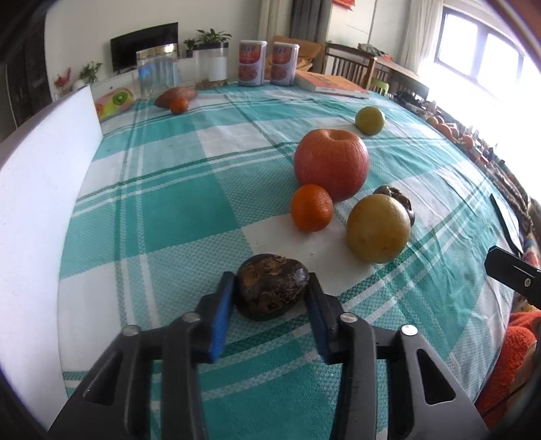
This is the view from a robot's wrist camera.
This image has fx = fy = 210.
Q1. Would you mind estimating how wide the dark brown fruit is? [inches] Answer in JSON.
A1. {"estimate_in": 1.4}

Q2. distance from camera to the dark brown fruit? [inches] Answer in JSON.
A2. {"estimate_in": 4.0}

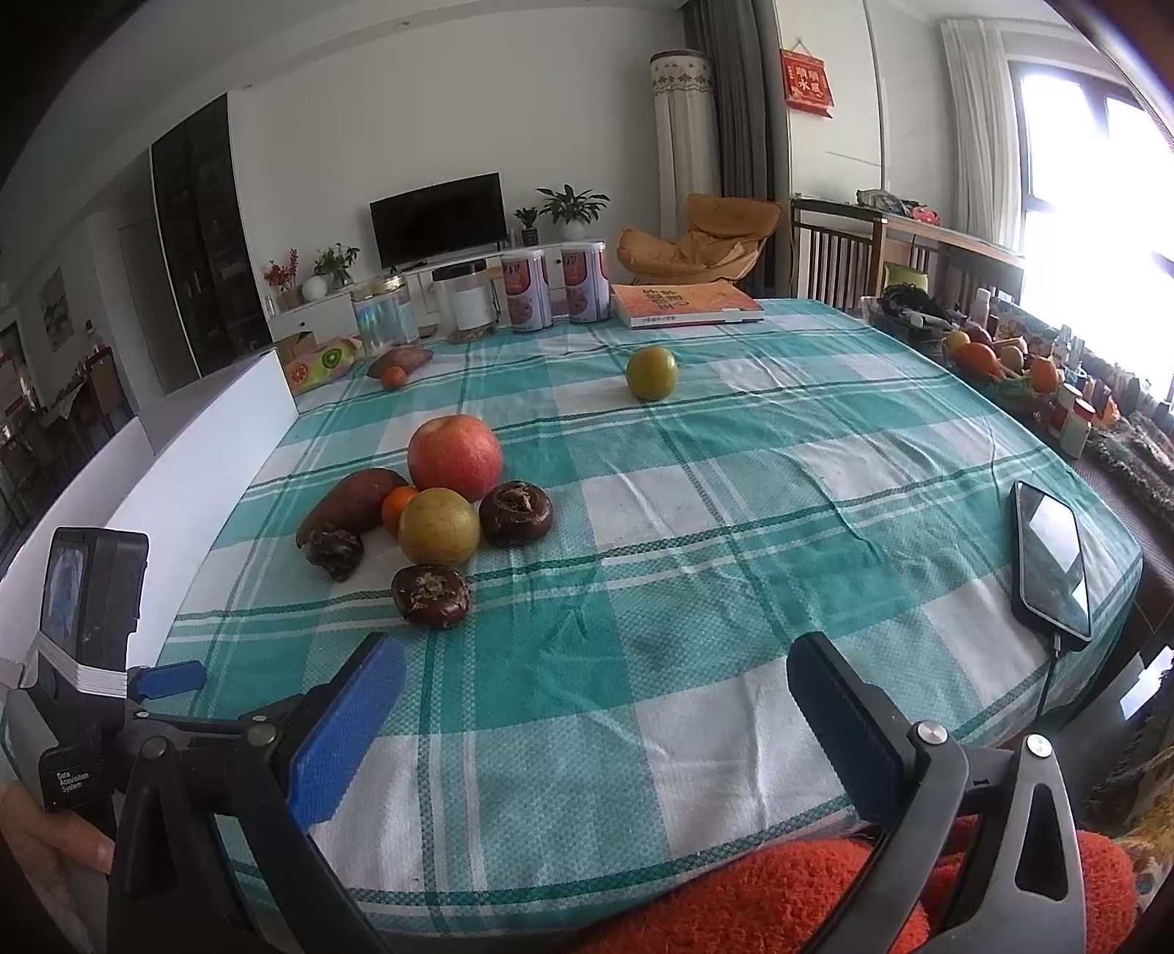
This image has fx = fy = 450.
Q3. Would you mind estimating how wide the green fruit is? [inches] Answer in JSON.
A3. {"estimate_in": 1.9}

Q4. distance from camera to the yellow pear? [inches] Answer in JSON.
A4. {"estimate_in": 9.4}

